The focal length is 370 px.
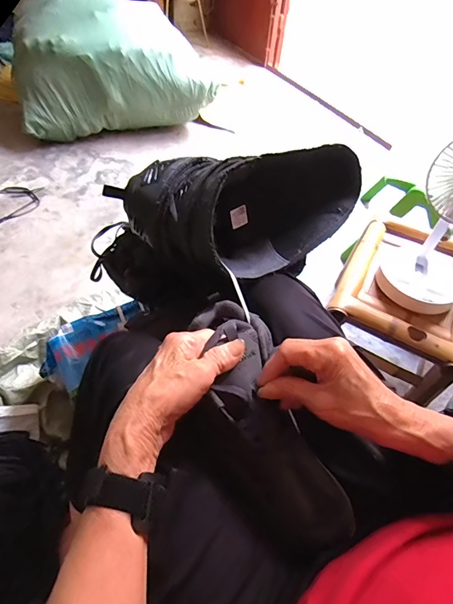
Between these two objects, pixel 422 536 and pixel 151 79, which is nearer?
pixel 422 536

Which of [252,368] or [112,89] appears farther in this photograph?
[112,89]

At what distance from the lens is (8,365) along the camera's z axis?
76.6 centimetres

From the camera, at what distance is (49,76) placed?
130.3 cm

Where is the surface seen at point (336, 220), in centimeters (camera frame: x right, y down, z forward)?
(15.3, -11.3, 51.4)

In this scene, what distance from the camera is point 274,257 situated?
0.50 meters

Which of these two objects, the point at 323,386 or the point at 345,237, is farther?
the point at 345,237

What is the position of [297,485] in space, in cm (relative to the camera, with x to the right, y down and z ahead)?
(6.3, 16.2, 32.6)

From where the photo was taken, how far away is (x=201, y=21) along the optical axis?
2.33 m

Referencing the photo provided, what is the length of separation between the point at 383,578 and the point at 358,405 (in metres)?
0.12

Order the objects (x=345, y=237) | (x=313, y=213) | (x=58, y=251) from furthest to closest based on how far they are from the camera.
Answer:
(x=345, y=237) → (x=58, y=251) → (x=313, y=213)

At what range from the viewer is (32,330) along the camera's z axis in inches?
31.85

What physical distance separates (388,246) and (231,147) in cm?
111.5

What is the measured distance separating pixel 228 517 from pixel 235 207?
359 millimetres

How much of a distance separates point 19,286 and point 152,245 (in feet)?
2.31

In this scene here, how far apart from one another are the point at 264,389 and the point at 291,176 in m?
0.28

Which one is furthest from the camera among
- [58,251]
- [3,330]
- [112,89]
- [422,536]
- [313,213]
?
[112,89]

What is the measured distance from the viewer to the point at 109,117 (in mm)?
1452

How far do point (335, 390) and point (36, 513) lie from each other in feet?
1.88

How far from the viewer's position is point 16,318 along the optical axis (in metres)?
0.96

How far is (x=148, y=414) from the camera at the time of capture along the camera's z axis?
0.27 m

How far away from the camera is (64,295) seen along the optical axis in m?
1.01

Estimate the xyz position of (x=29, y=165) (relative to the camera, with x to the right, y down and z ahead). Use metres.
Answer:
(-0.737, -0.511, 1.370)
